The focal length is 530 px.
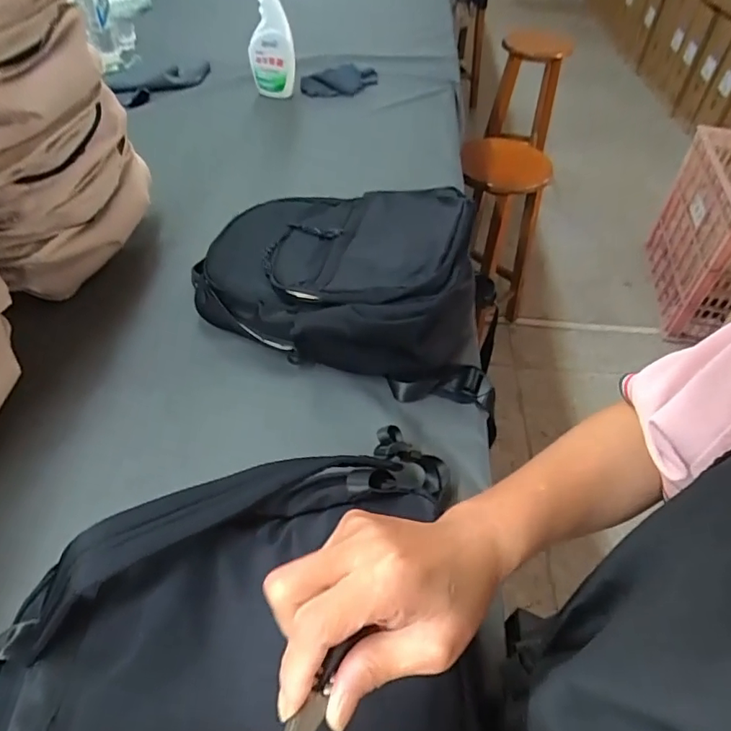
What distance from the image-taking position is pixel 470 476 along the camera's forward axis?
0.57 metres

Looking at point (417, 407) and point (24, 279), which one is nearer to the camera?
point (417, 407)

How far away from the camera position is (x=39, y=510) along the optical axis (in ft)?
1.91

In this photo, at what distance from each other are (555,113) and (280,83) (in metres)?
1.39

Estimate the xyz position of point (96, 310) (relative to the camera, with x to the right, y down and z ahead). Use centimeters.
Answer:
(-36.8, -7.5, 72.3)

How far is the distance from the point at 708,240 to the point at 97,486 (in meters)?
1.92

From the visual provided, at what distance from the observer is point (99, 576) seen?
387 millimetres

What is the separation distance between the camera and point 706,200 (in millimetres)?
1835

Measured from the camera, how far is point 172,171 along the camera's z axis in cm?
148.6

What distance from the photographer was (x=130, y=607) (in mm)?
421

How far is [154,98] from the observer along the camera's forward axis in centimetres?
131.3

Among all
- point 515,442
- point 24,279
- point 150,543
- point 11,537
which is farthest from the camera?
point 515,442

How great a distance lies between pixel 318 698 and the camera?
22.0 cm

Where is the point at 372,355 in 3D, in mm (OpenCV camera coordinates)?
(8, -11, 610)

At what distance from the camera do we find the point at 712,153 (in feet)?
6.10

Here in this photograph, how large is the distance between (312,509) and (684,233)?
1.98 meters

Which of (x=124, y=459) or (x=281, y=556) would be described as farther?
(x=124, y=459)

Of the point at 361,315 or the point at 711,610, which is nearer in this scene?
the point at 711,610

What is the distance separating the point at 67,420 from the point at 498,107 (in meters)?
2.01

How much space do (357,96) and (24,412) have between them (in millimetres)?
979

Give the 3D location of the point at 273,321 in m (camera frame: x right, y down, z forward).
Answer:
(-0.111, -0.054, 0.638)

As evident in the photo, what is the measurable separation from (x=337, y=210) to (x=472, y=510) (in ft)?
1.97

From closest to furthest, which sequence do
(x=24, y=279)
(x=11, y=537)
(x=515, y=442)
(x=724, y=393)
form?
1. (x=724, y=393)
2. (x=11, y=537)
3. (x=24, y=279)
4. (x=515, y=442)
